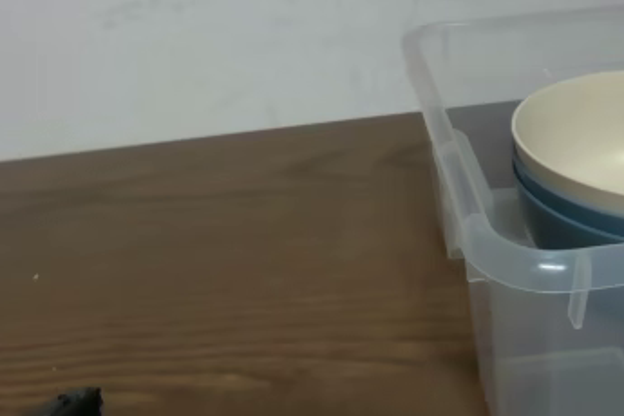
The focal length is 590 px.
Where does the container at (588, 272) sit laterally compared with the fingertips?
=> 0.067 meters right
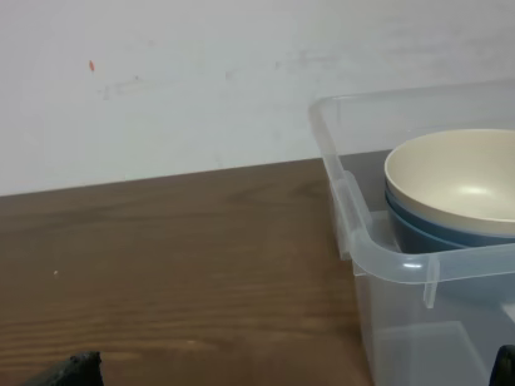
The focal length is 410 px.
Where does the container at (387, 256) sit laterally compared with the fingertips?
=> 0.044 meters right
